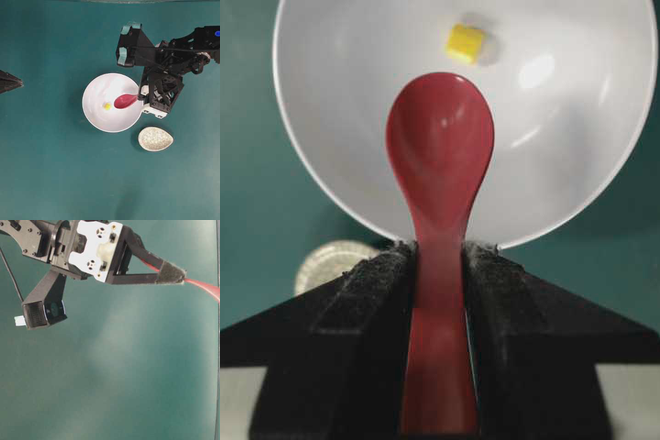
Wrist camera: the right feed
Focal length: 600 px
Query: Tell me how far it is between the yellow block at column 466, row 43 and the white bowl at column 334, row 165.
Result: 3.1 in
Query: the yellow block at column 466, row 43 how wide
Result: 0.6 in
Query: Camera distance of the white bowl at column 334, row 165?
Result: 9.7 in
